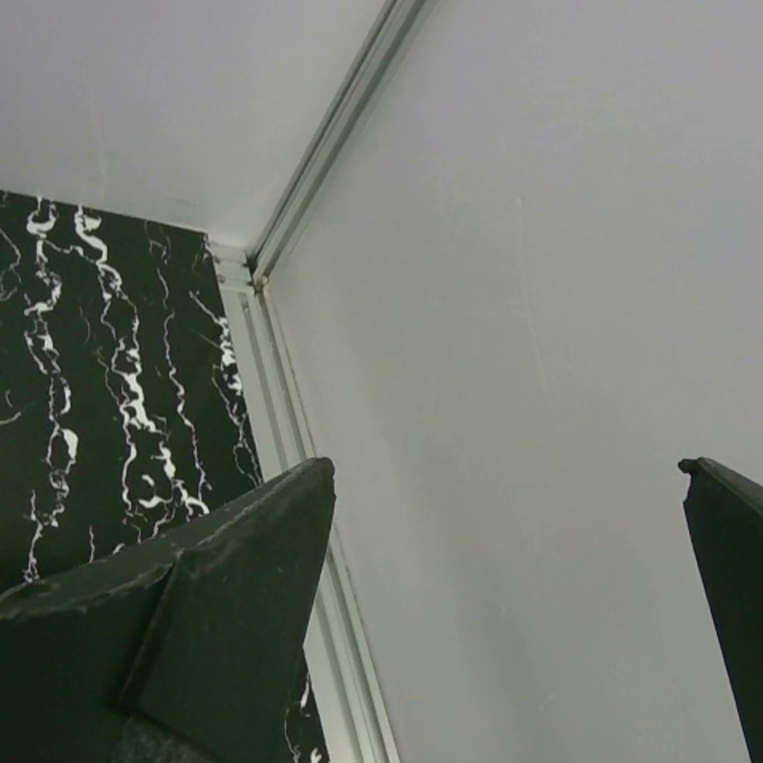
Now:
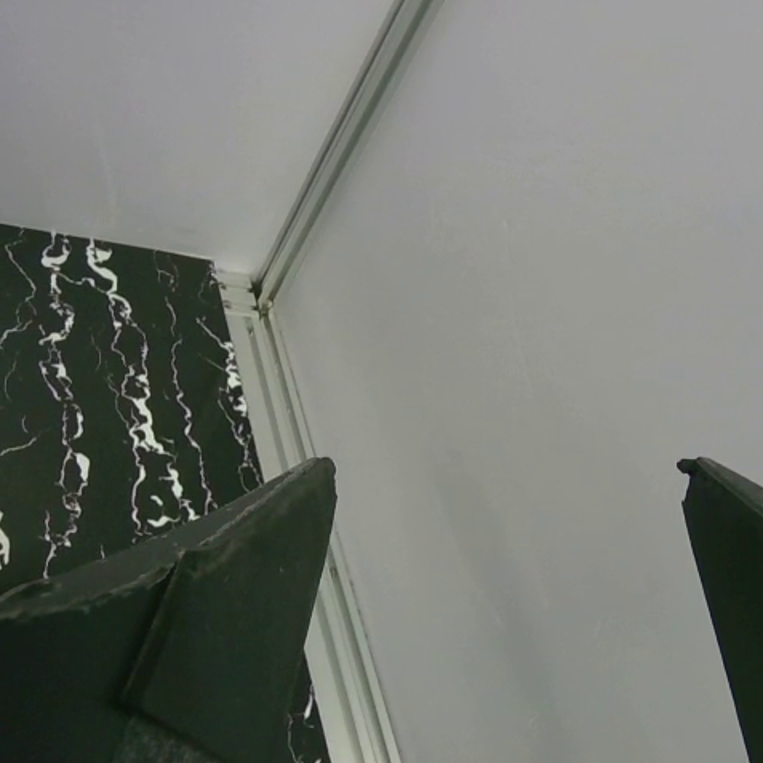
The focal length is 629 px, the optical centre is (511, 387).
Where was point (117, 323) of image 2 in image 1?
[107, 295]
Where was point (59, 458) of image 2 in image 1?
[46, 434]
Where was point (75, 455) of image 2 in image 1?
[63, 431]
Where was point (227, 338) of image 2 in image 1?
[222, 313]
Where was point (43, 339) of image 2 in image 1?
[29, 309]
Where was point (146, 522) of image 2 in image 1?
[137, 502]
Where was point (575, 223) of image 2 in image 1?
[594, 200]
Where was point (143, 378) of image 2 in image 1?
[134, 352]
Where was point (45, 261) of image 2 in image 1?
[31, 227]
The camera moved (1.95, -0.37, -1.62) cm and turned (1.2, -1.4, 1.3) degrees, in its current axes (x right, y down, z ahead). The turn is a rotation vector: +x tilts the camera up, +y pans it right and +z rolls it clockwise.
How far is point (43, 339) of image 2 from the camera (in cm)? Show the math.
Match in image 1: (29, 309)
Lens distortion: too large to triangulate
Estimated depth ≈ 57.0 cm
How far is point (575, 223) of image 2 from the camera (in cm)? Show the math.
Match in image 1: (594, 200)
Lens distortion: small
With the camera's turn undone = (594, 200) rotated by (-1.2, 1.4, -1.3) degrees = (605, 212)
Disparity in x = 605 − 575 = 30 px
Pixels from centre = 605 − 511 = 94 px
Depth = (focal length × move right − pixels from centre × move ahead) / disparity = (629 × 1.95 − 94 × (-1.62)) / 30 = (1226.55 − (-152.28)) / 30 = 1378.83 / 30 = 46.0 cm
